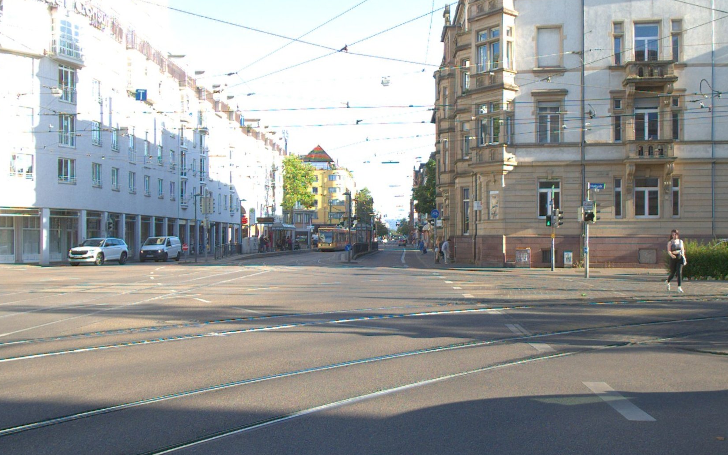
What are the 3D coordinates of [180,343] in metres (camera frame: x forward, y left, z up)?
(10.51, 2.69, -1.61)

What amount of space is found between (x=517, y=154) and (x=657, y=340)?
29.2 m

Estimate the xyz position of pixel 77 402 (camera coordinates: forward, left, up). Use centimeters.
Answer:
(671, 266, -156)

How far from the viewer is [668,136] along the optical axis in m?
37.2

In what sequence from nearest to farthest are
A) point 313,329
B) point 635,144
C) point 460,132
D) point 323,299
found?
1. point 313,329
2. point 323,299
3. point 635,144
4. point 460,132

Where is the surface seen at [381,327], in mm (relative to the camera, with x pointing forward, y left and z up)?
(11925, -286, -1605)

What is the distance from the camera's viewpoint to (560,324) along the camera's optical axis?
40.0ft

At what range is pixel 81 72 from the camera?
158 ft

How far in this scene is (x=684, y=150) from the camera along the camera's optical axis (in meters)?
37.2

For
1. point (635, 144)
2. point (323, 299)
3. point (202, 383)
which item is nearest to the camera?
point (202, 383)

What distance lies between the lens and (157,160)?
204ft

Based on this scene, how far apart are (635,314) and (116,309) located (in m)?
10.8

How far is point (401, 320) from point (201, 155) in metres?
65.6

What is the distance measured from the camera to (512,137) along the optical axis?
38809 millimetres

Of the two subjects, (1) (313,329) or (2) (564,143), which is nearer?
(1) (313,329)

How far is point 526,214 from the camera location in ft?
127

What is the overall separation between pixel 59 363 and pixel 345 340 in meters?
3.82

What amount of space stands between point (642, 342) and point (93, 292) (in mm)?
15691

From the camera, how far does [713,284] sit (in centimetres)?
2278

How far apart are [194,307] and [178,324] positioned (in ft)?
9.72

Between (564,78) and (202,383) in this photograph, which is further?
(564,78)

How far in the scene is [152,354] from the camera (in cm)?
936
